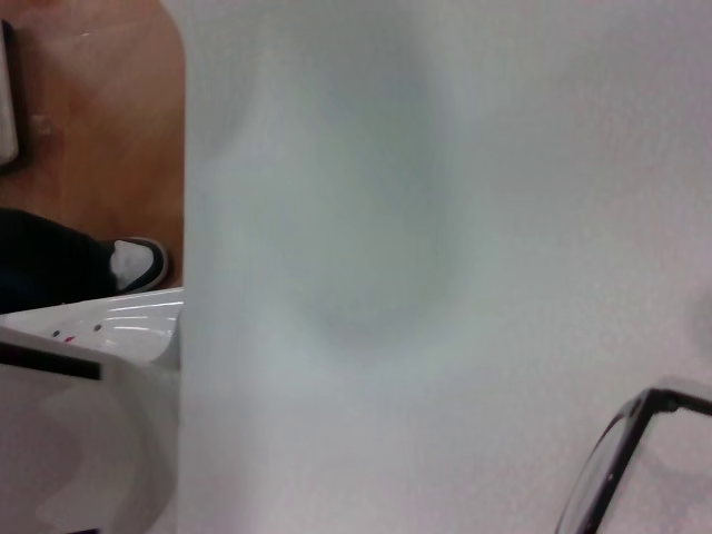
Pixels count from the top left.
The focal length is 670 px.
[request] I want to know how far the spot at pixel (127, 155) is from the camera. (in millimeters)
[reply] 1222 mm.
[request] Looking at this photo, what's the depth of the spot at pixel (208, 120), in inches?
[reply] 12.0 in.
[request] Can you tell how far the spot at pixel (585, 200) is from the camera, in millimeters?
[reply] 268 mm.
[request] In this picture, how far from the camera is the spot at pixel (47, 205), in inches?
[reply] 48.3 in.
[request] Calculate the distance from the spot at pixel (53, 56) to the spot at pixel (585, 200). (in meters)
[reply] 1.288 m.
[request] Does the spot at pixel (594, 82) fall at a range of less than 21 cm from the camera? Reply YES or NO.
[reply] NO.
